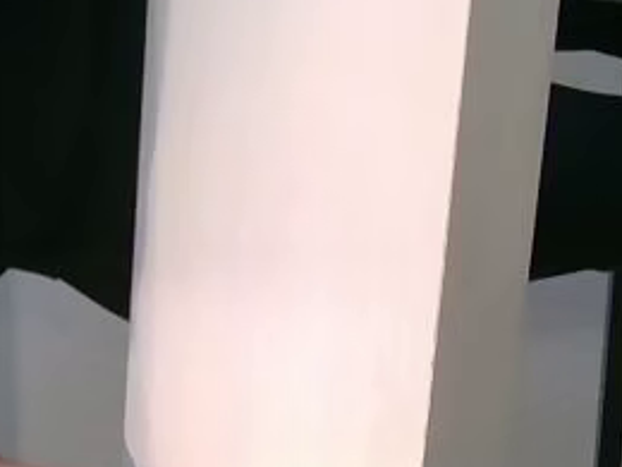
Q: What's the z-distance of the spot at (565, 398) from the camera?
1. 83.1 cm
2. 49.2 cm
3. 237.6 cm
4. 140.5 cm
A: 4
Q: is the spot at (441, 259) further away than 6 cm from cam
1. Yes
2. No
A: 1
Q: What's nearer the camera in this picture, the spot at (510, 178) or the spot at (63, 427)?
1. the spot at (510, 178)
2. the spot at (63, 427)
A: 1
